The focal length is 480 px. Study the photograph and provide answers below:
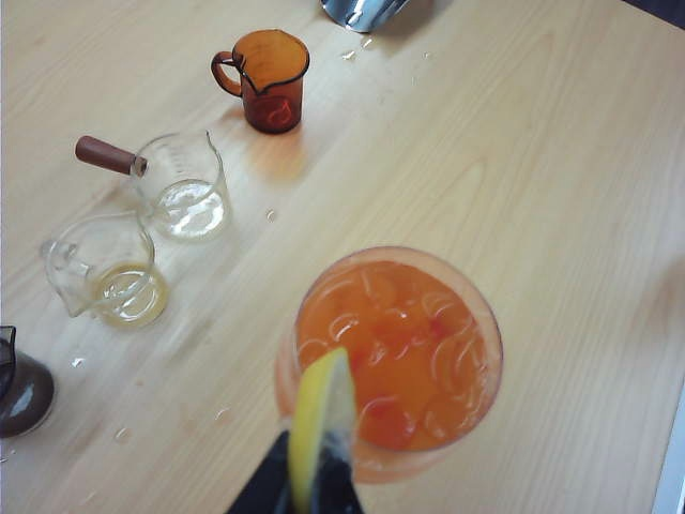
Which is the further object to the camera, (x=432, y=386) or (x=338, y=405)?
(x=432, y=386)

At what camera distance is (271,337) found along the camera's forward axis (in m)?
0.346

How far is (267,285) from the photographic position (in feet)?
1.190

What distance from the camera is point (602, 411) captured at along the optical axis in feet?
1.155

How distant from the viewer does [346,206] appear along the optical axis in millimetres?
401

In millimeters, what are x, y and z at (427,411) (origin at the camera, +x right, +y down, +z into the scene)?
(24, 49, 156)

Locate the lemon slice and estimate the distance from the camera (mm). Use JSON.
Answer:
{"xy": [319, 412], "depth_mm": 92}

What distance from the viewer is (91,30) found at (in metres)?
0.449

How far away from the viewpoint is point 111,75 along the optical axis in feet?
1.410

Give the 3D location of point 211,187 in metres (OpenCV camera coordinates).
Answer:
(-0.113, -0.057, 0.392)

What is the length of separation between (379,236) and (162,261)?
0.549 ft

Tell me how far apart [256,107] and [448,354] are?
30.0 cm

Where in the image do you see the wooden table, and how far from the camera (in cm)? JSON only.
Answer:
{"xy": [557, 162], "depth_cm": 45.0}

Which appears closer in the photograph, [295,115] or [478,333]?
[478,333]

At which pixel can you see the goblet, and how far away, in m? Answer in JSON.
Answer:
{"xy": [391, 353], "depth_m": 0.165}

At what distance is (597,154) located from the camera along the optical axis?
1.511 ft

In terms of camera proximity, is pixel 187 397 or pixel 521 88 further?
pixel 521 88

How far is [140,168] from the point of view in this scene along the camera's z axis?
1.148 ft

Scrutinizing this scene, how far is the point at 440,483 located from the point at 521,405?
8.1cm

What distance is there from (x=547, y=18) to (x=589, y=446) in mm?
446
